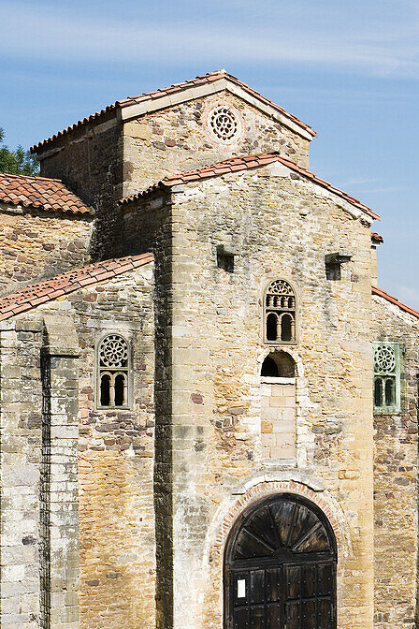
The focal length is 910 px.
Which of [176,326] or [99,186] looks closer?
[176,326]

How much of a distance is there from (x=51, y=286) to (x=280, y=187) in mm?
4422

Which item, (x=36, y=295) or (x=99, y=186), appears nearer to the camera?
(x=36, y=295)

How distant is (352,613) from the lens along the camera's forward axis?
1648cm

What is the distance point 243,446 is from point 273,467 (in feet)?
2.39

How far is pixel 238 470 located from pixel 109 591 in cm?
291

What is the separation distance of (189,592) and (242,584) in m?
1.07

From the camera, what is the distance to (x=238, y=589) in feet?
49.8

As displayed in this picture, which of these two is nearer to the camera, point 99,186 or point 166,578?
point 166,578

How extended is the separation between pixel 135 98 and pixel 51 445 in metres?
6.76

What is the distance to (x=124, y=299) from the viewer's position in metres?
15.1

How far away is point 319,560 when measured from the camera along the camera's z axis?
16.2 m

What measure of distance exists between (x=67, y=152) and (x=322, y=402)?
755 cm

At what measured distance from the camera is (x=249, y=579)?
602 inches

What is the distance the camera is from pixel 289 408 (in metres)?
16.1

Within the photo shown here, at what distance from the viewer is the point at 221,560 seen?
15.0 metres

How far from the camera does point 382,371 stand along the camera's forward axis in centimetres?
1817

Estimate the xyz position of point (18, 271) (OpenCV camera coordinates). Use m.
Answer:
(-3.62, -0.80, 17.23)

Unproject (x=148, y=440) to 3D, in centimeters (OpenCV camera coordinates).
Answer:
(-101, 208, 1503)

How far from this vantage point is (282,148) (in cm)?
1884

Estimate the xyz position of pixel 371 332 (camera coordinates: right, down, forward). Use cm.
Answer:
(307, 35, 1738)
